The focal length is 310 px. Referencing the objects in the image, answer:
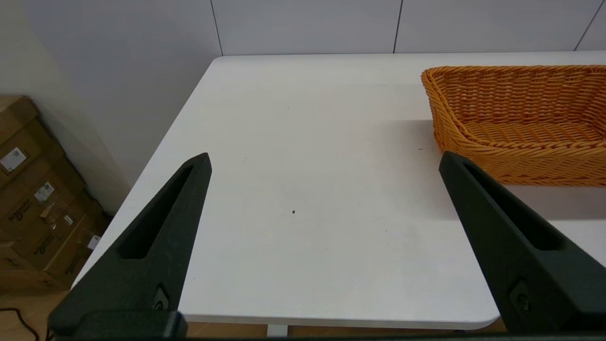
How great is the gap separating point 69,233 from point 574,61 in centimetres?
144.2

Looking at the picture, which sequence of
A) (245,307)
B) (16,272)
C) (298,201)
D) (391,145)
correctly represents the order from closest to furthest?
(245,307)
(298,201)
(391,145)
(16,272)

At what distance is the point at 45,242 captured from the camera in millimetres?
885

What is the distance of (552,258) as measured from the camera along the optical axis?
0.230 feet

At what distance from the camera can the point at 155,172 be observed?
0.42 metres

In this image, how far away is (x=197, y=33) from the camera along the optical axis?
67.1cm

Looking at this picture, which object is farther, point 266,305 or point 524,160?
point 524,160

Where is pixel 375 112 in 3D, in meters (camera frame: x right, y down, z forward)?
(0.116, -0.107, 0.523)

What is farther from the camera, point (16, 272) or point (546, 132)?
point (16, 272)

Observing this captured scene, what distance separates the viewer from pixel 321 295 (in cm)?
29.4

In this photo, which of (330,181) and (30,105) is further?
(30,105)

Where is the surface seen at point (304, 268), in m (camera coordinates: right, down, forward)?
(-0.004, 0.097, 0.315)

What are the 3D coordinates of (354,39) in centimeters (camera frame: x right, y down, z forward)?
(10.4, -30.0, 67.4)

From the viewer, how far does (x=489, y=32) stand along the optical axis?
26.16 inches

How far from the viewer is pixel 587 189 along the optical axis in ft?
1.27

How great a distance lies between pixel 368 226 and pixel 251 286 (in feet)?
0.47

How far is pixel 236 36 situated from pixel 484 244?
70.1 cm

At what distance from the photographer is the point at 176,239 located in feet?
0.28

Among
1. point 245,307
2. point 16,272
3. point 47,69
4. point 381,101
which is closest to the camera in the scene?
point 245,307

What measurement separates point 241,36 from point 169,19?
156 millimetres

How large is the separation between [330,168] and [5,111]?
2.846 feet

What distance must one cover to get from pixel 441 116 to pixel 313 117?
211 mm

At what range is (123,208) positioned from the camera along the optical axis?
37.8 cm
